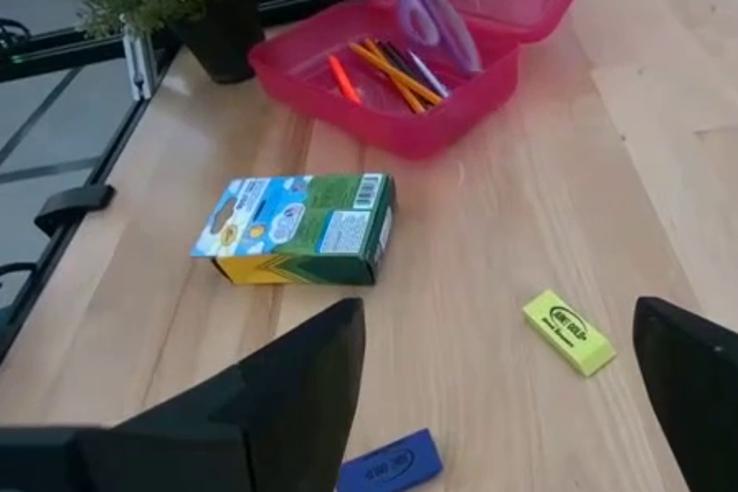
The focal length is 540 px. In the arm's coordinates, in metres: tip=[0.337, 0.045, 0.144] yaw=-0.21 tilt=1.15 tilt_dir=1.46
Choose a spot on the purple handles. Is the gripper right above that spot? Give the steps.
Purple handles: pixel (410, 0)
Spot straight below the gripper: below the image
Error right in the image ≈ -0.059 m
Error up in the image ≈ 0.374 m
Image right, in the arm's axes = (cos(yaw), sin(yaw)) = (cos(-0.21), sin(-0.21)) = (0.978, -0.208)
Image up, in the arm's axes = (-sin(yaw), cos(yaw)) = (0.208, 0.978)
Move = error right × image right + error up × image up = -0.059 × (0.978, -0.208) + 0.374 × (0.208, 0.978) = (0.020, 0.378) m
New position = tip + move = (0.337, 0.045) + (0.020, 0.378) = (0.357, 0.423) m
Length of the move = √(0.020² + 0.378²) = 0.379 m
Lined up (within 0.02 m)? 0.379 ≥ 0.02, so no
